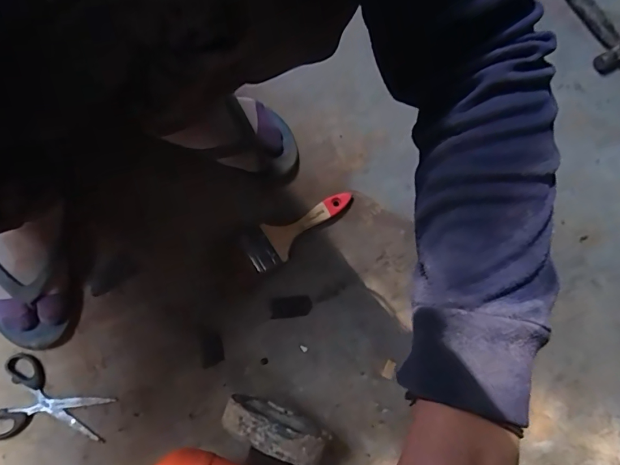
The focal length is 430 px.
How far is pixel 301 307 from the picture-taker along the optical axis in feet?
1.803

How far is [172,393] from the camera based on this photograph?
509 mm

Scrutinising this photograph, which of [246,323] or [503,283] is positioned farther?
[246,323]

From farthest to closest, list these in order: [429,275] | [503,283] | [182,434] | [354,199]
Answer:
[354,199] > [182,434] > [429,275] > [503,283]

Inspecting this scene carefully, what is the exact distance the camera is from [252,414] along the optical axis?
1.340 feet

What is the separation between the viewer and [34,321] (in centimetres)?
49.4

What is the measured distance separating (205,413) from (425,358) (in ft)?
1.224

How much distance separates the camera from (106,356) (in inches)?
20.29

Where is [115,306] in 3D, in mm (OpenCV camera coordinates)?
(-249, 94, 533)

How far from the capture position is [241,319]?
53.3 centimetres

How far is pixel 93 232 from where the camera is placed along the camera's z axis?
0.530 m

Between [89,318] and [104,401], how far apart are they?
0.338 ft

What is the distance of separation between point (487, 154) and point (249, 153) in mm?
379

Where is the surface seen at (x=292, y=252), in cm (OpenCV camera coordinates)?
(-2.3, 2.5, 55.8)

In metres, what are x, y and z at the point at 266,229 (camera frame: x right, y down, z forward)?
(-0.058, -0.004, 0.555)

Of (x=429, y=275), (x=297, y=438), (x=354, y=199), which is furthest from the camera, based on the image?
(x=354, y=199)

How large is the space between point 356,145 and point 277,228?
169 millimetres

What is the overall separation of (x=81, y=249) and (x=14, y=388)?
18.1 cm

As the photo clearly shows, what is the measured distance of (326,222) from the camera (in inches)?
22.54

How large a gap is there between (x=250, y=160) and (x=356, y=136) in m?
0.159

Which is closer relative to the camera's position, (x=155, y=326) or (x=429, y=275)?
(x=429, y=275)

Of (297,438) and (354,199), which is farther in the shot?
(354,199)

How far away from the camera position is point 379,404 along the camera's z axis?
0.524 metres
